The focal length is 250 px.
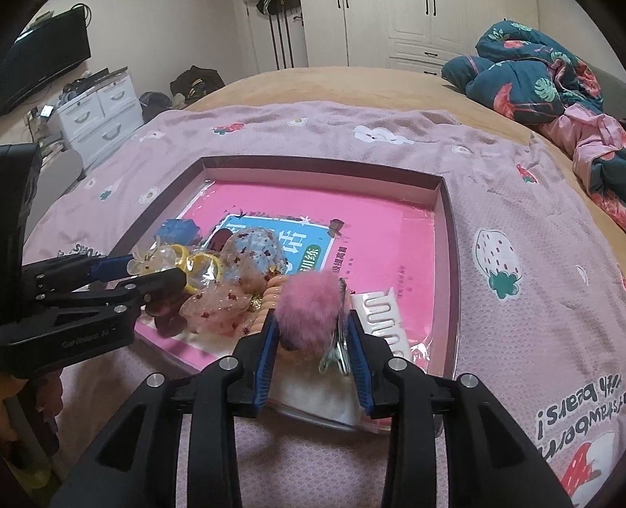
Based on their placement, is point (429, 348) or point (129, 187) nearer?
point (429, 348)

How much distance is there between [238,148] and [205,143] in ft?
0.273

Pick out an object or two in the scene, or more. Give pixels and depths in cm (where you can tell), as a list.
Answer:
- white comb (381, 314): 13.3 cm
- TV (41, 62)
- pink pom-pom hair clip (309, 310): 10.1 cm

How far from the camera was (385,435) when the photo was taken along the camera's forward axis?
0.380 ft

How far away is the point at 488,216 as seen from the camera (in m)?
0.214

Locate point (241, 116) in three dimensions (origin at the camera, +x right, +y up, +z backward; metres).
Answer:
(-0.158, 0.307, -0.469)

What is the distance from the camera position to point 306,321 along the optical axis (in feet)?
0.329

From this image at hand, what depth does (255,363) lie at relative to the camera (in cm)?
7.8

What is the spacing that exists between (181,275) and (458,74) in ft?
4.071

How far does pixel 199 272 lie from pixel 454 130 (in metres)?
0.468

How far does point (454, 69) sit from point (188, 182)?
1.177 metres

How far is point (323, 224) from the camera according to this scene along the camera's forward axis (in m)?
0.235

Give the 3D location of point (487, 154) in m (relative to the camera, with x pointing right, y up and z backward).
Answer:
(0.293, 0.167, -0.310)

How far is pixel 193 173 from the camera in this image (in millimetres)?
287

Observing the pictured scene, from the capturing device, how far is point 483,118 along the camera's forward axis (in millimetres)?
509

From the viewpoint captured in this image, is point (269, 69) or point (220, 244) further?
point (269, 69)

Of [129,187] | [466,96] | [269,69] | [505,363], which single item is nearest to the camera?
[505,363]

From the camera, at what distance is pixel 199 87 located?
1.543 metres
